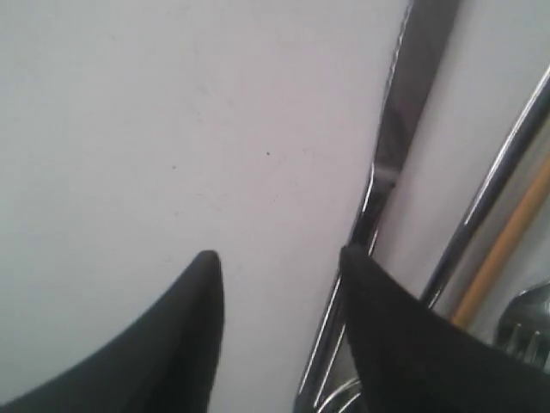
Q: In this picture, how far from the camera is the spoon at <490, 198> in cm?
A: 17.1 cm
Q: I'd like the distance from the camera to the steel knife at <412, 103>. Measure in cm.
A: 17.4 cm
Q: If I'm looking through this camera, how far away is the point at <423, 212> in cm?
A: 17.8 cm
